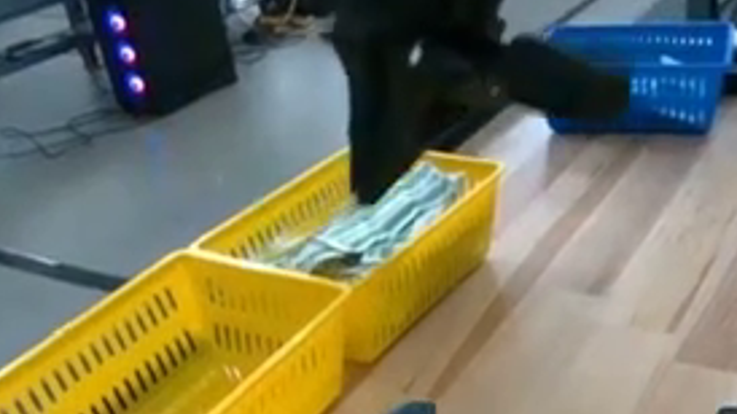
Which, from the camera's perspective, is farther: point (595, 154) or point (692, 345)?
point (595, 154)

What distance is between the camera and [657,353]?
0.42 meters

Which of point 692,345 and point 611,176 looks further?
point 611,176

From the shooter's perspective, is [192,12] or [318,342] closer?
[318,342]

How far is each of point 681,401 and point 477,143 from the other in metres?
0.36

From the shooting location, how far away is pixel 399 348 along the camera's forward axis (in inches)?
18.23

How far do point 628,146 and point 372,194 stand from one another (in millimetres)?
309

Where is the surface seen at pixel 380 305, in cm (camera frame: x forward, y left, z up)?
(44.2, -0.7, -5.0)

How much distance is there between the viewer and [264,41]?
451.8cm

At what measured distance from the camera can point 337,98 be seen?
11.950ft

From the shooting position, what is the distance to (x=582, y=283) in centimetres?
49.2

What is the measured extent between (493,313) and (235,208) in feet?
7.76

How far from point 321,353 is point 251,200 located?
2464 mm

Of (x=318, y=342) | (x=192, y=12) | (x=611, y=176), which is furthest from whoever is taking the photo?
(x=192, y=12)

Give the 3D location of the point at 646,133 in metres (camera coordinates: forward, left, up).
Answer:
(0.677, -0.220, 0.059)

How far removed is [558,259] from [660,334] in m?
0.10

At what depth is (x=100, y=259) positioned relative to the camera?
8.546 feet

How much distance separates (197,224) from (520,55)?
244.1cm

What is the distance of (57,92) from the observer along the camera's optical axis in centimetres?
404.3

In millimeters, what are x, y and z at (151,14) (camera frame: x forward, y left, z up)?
(3667, 820, 734)

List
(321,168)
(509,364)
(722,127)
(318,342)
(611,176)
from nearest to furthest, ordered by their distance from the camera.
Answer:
1. (318,342)
2. (509,364)
3. (321,168)
4. (611,176)
5. (722,127)

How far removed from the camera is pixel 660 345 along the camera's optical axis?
42.5 centimetres

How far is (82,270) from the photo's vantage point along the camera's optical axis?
2.55 m
